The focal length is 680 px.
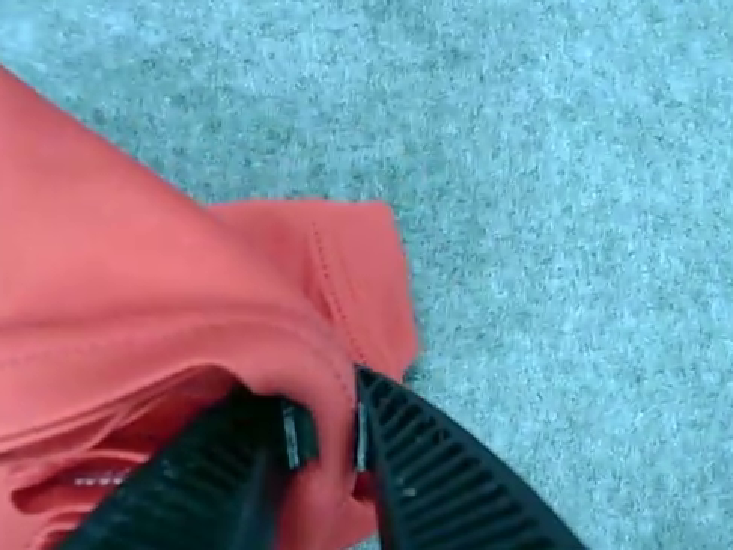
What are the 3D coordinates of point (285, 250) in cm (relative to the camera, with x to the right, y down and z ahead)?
(-2.3, -0.7, 19.1)

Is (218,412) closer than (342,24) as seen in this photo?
Yes

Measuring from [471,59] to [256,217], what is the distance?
0.121 meters

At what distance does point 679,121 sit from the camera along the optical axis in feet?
0.964

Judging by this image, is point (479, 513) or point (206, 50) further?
point (206, 50)

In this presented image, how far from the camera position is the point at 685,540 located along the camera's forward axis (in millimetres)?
268

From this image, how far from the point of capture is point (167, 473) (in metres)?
0.097

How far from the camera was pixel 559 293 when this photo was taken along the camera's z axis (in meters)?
0.262

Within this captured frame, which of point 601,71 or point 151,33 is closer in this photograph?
point 151,33

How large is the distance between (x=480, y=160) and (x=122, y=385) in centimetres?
17.2

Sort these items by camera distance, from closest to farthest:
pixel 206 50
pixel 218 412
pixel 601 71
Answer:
pixel 218 412 < pixel 206 50 < pixel 601 71

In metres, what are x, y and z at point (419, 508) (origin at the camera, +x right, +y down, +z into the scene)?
(0.007, 0.031, 0.092)

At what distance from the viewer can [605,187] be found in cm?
27.6

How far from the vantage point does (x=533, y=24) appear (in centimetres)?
27.4

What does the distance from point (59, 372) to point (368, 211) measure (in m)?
0.105

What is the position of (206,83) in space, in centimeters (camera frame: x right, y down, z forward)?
(-5.3, -6.4, 22.7)

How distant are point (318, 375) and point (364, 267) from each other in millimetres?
81

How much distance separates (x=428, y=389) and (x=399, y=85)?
110mm

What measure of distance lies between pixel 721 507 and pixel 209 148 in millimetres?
240

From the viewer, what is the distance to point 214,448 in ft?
0.344

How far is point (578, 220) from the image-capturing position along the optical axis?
27.0 centimetres

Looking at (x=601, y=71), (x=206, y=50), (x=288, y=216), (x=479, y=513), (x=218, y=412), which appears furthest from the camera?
(x=601, y=71)

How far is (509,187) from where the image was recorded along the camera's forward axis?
0.261m
